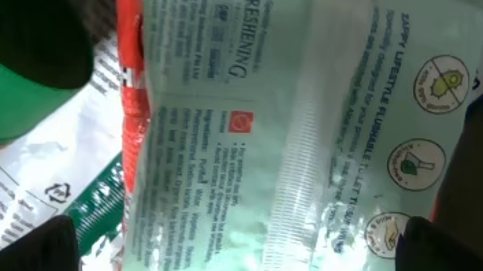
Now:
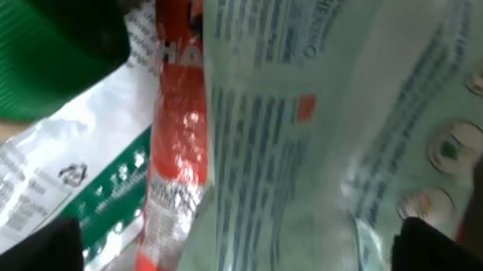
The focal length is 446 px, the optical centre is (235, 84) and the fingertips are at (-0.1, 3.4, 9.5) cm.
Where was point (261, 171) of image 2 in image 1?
[193, 173]
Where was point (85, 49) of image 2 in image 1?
[38, 80]
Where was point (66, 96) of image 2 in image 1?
[31, 121]
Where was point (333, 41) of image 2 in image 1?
[265, 62]
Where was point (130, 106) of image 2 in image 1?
[104, 127]
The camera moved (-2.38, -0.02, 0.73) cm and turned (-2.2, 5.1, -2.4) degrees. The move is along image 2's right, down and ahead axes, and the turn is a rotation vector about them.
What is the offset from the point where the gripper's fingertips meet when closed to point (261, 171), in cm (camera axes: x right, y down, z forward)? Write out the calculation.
Match in image 1: (193, 173)
Lens distortion: small
Without the rotation = (193, 173) rotated by (2.2, -5.1, 2.4) degrees = (150, 154)
Shift in x = 150 − 261 = -111 px
Pixels from centre = 150 − 235 = -85 px
Depth = (focal length × move right − pixels from centre × move ahead) ÷ shift = (446 × (-2.38) − (-85) × 0.73) ÷ (-111) = (-1061.48 − (-62.05)) ÷ (-111) = -999.43 ÷ (-111) = 9.0 cm
Right of the camera = (x − centre x) × depth ÷ focal length = (261 − 235) × 9.0 ÷ 446 = 0.5 cm
Down from the camera = (y − centre y) × depth ÷ focal length = (171 − 84) × 9.0 ÷ 446 = 1.8 cm
Offset = (right, down, depth) − fingertips = (0.5, 1.8, 9.0) − (-0.1, 3.4, 9.5) = (0.6, -1.6, -0.5) cm
Between the fingers? maybe
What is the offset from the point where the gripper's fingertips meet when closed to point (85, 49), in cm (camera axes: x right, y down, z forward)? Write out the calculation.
Match in image 1: (38, 80)
Lens distortion: small
Without the rotation = (38, 80) rotated by (2.2, -5.1, 2.4) degrees = (-11, 53)
Shift in x = -11 − 85 = -96 px
Pixels from centre = -11 − 235 = -246 px
Depth = (focal length × move right − pixels from centre × move ahead) ÷ shift = (446 × (-2.38) − (-246) × 0.73) ÷ (-96) = (-1061.48 − (-179.58)) ÷ (-96) = -881.9 ÷ (-96) = 9.2 cm
Right of the camera = (x − centre x) × depth ÷ focal length = (85 − 235) × 9.2 ÷ 446 = -3.1 cm
Down from the camera = (y − centre y) × depth ÷ focal length = (49 − 84) × 9.2 ÷ 446 = -0.7 cm
Offset = (right, down, depth) − fingertips = (-3.1, -0.7, 9.2) − (-0.1, 3.4, 9.5) = (-3.0, -4.1, -0.3) cm
Between the fingers? no
